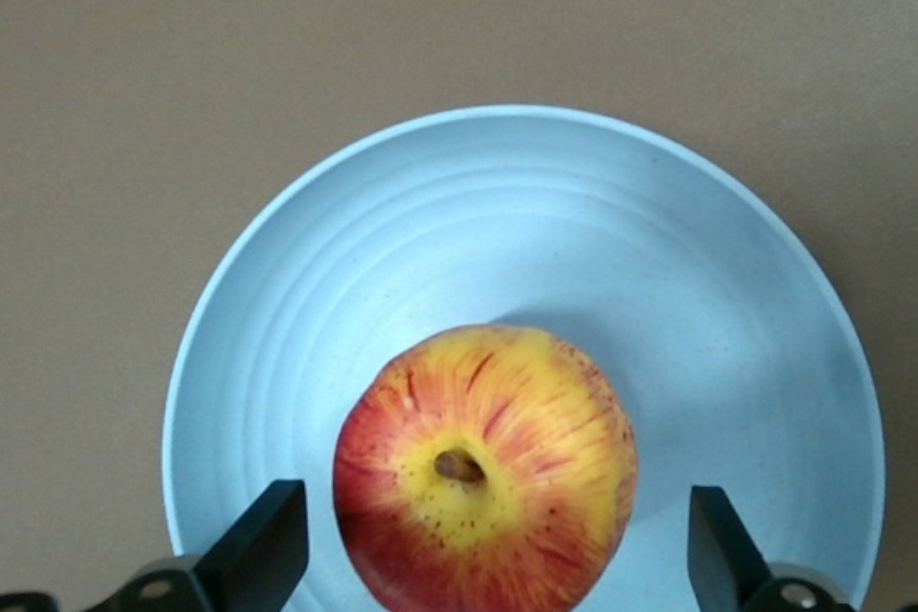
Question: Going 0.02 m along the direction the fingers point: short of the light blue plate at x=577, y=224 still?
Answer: Yes.

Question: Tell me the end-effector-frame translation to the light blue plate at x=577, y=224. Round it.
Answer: You'd move 2 cm to the right, 8 cm up and 3 cm forward.

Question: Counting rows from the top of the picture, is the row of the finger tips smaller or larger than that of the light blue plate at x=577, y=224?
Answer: The row number is larger for the finger tips.

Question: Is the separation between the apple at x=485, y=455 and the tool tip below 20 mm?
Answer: No.

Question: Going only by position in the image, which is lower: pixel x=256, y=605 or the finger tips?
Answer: Pixel x=256, y=605 is lower in the image.

